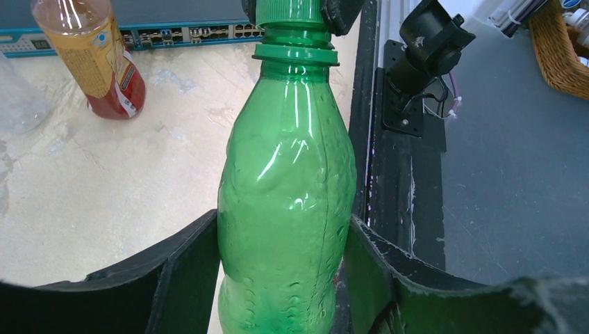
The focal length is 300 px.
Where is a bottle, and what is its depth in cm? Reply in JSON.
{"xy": [76, 22], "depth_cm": 26.3}
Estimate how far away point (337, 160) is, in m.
0.110
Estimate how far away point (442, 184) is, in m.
0.448
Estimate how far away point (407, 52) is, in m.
0.452
